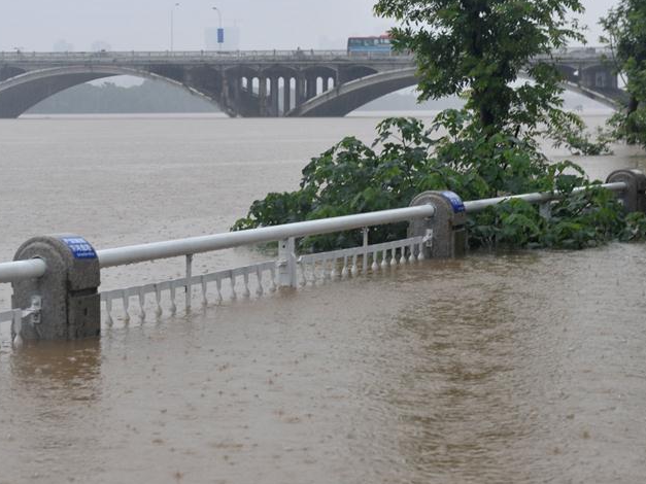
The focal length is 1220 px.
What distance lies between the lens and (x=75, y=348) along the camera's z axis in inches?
314

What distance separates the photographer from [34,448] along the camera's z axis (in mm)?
5729

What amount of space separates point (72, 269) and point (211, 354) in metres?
1.10

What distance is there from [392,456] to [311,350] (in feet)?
8.09

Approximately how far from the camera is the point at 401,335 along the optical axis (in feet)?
28.0

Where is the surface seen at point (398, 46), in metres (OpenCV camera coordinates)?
(1.24, -3.23, 20.10)

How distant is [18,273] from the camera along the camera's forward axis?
7.88 metres

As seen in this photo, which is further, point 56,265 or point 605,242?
point 605,242

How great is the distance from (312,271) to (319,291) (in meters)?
0.85

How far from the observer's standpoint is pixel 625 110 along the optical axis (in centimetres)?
4623

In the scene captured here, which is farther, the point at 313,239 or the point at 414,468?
the point at 313,239

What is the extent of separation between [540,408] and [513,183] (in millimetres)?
8803

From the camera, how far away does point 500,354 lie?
25.9ft

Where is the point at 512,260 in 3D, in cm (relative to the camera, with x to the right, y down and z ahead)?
(197, 19, 1263)

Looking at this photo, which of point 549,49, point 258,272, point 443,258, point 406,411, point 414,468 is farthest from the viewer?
point 549,49

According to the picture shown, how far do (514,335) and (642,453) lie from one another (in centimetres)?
295

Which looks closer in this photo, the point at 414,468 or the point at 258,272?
the point at 414,468

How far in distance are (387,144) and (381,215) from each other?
395cm

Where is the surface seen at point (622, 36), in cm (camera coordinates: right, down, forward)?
(1051, -720, 4256)

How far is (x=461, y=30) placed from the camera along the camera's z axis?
19979 millimetres

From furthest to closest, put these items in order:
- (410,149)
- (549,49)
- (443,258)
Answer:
(549,49)
(410,149)
(443,258)

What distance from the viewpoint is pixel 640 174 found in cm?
1644

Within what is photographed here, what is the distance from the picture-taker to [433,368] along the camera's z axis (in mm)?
7468
